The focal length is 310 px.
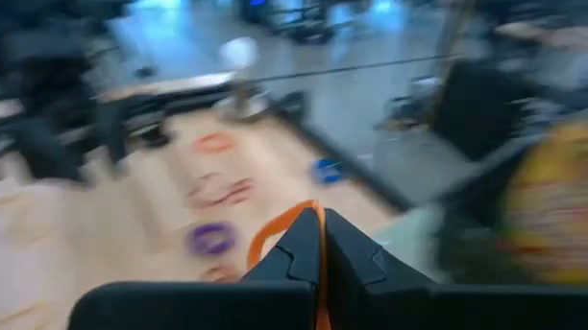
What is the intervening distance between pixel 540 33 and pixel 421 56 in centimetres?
189.9

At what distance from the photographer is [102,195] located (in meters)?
0.433

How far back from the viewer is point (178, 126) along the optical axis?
0.605m

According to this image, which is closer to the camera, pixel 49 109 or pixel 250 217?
pixel 49 109

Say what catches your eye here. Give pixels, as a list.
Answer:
- orange rubber band (278, 228)

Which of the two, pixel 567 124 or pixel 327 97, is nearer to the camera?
pixel 567 124

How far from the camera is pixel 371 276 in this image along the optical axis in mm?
60

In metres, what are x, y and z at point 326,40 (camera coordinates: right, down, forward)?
(0.465, -1.797, 4.478)

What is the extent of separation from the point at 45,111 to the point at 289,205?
11.84 inches

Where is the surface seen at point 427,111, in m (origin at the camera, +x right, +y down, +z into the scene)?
(1.030, -0.413, 2.396)

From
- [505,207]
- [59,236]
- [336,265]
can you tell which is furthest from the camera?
[59,236]

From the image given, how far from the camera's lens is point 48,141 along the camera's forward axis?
253mm

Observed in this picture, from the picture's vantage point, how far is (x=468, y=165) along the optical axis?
214.5cm

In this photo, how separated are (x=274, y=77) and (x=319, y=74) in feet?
1.825

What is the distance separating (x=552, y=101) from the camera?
2.027 m

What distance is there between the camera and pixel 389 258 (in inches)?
2.69

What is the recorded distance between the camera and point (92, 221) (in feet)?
1.291

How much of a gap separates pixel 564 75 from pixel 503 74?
626 mm
